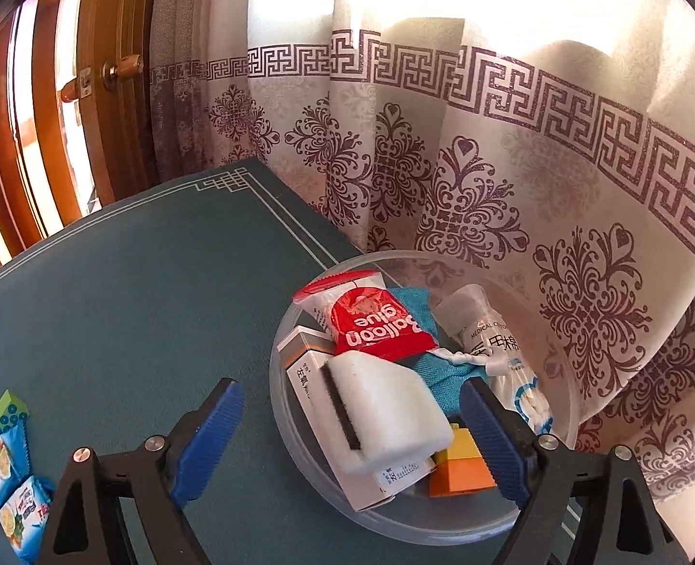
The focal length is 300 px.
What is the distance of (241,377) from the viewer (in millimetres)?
192

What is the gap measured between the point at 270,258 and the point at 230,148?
51.9 centimetres

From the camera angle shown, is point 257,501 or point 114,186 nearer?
point 257,501

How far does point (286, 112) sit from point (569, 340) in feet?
1.411

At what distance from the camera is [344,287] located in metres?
0.179

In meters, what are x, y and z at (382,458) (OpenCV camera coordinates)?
(0.014, 0.070, 0.104)

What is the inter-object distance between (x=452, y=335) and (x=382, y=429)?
0.141m

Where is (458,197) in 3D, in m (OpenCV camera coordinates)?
(0.087, -0.067, 0.216)

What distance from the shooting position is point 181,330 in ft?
0.697

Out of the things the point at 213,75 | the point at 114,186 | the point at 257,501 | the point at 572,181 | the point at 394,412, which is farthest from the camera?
the point at 213,75

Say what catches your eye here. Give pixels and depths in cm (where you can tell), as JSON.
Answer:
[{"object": "white sponge", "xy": [389, 407], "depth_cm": 11.3}, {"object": "curtain", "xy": [520, 176], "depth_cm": 19.3}, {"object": "white carton", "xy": [375, 482], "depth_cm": 10.5}, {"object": "green block", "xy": [4, 415]}, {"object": "clear bowl", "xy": [570, 395]}]

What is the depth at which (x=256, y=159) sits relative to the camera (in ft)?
1.479

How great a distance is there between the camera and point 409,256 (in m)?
0.257

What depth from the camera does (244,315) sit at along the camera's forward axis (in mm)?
232

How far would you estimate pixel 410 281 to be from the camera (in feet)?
0.875

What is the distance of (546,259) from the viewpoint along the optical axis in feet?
0.677

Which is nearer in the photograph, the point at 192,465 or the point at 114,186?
the point at 192,465

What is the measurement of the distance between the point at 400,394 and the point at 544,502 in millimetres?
82
